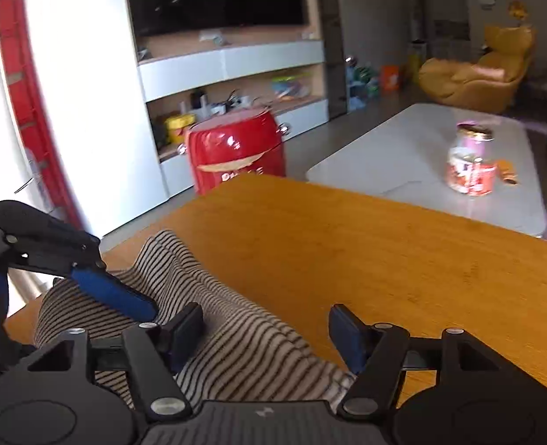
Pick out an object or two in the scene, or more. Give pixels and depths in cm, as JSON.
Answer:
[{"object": "red stool", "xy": [236, 151], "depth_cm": 77.5}]

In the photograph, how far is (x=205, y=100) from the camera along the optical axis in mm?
2151

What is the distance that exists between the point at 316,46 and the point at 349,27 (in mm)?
1294

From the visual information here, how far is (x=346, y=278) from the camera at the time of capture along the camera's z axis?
30.2 centimetres

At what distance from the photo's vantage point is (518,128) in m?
1.119

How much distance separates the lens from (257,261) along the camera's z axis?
342 mm

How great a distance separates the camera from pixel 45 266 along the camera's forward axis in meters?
0.170

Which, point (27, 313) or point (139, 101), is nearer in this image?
point (27, 313)

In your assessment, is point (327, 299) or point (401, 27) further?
point (401, 27)

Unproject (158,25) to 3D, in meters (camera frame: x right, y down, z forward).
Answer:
(-0.637, -1.121, 1.530)

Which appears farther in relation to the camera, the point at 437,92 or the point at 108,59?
the point at 437,92

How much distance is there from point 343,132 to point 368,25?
227.1 cm

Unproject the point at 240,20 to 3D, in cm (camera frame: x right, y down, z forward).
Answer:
(-21.7, -140.8, 197.0)

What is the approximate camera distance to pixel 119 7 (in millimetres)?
1219

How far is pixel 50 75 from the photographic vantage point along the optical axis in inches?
46.53

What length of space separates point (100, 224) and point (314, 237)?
152.6 cm

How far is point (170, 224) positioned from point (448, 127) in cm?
115.6

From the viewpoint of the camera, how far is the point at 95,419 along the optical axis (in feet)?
0.147
